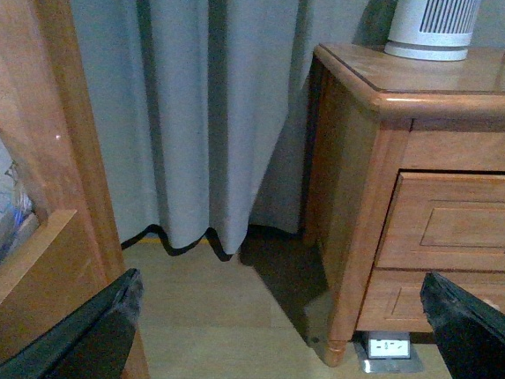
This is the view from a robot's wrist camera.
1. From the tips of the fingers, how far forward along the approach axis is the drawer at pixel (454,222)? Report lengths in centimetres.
29.6 centimetres
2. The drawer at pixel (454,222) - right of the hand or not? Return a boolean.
true
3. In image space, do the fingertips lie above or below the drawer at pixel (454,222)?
below
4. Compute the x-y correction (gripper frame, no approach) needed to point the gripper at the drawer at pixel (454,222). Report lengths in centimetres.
right 25.1 centimetres / down 16.4 centimetres
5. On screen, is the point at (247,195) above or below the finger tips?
above
